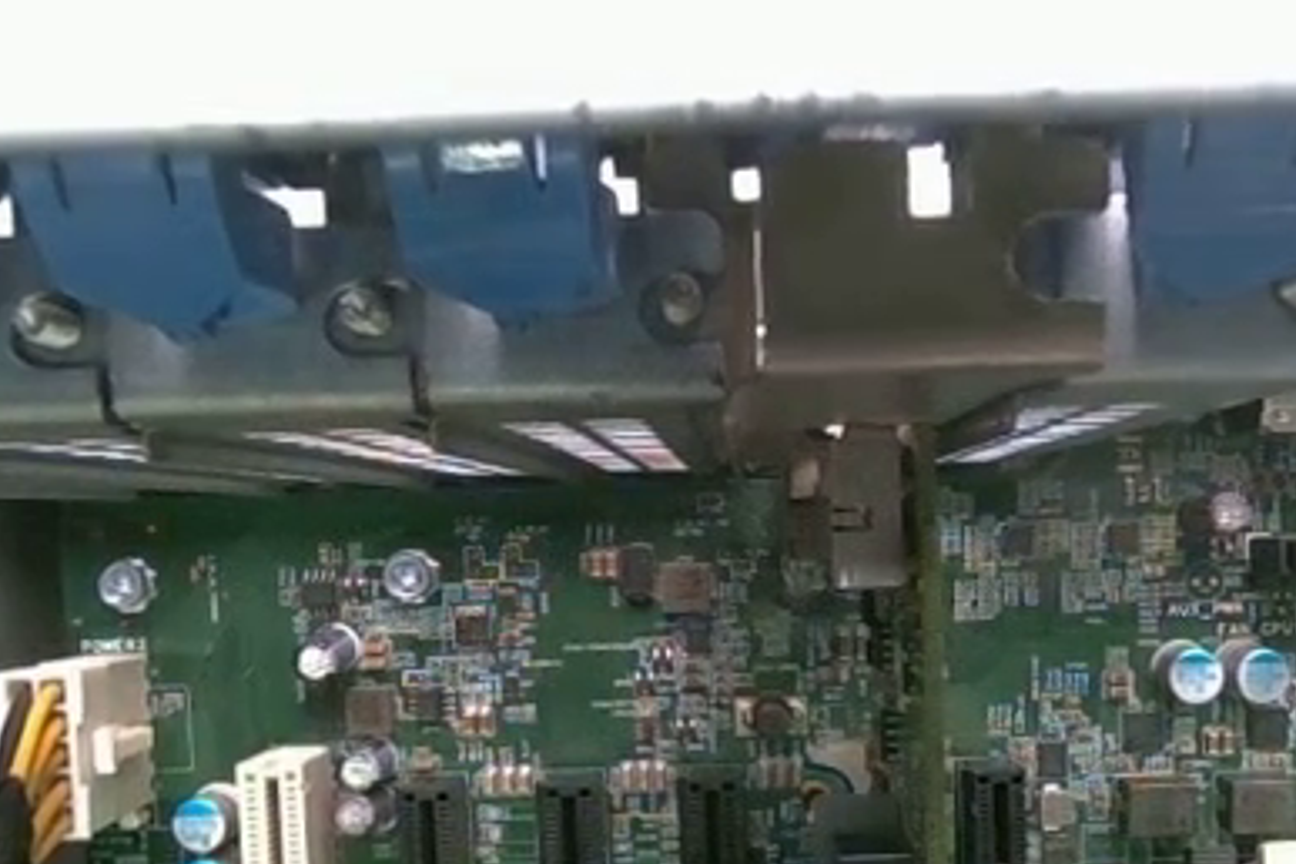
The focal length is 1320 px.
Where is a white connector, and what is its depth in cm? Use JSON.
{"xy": [108, 738], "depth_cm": 17.7}
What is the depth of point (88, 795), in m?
0.174
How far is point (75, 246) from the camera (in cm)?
7.2
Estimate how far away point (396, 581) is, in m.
0.193
